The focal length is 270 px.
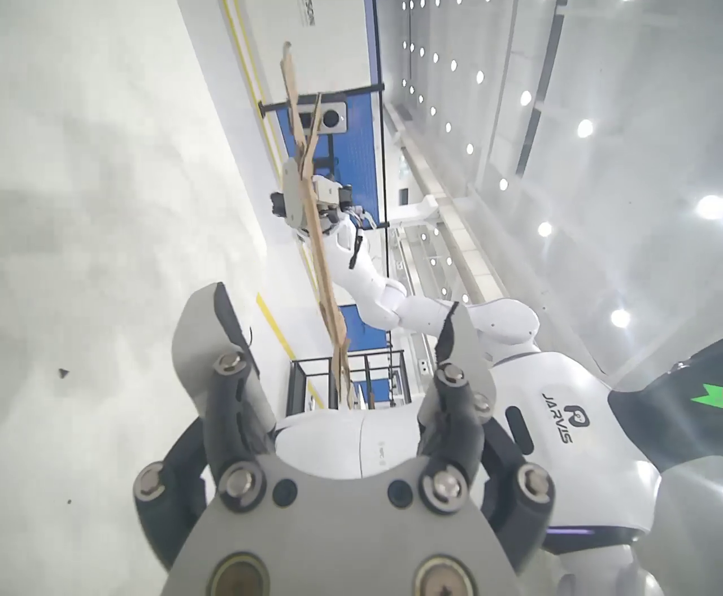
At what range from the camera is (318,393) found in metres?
3.241

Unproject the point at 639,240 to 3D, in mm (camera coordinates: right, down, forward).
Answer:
(3486, -747, 2949)

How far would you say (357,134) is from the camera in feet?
9.028

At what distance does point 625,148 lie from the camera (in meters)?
2.815

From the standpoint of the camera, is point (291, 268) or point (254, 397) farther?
point (291, 268)

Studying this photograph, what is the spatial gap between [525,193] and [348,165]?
319.1 cm

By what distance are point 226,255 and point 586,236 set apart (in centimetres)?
472.0

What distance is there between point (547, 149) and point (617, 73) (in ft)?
3.809

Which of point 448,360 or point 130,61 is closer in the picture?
point 448,360

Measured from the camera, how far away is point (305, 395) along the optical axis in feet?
8.986

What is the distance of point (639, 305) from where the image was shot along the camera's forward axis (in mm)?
3100

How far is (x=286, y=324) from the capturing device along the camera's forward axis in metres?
2.640

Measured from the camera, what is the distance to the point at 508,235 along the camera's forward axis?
4807 mm

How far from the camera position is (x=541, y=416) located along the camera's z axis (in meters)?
0.377

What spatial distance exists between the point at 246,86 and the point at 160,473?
3.128 meters

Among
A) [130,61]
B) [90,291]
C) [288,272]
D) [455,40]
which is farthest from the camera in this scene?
[455,40]

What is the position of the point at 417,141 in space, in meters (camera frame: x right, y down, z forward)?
(1.652, -3.732, 6.122)

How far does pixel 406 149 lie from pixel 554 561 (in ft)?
23.005

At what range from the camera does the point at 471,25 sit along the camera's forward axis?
4300mm

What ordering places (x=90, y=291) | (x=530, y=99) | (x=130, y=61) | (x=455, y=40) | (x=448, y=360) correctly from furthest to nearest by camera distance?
(x=455, y=40) → (x=530, y=99) → (x=130, y=61) → (x=90, y=291) → (x=448, y=360)

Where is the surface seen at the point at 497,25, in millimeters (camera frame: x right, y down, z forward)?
(2372, -4336, 3835)

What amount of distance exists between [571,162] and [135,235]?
194.84 inches

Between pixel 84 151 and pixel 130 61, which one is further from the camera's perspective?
pixel 130 61
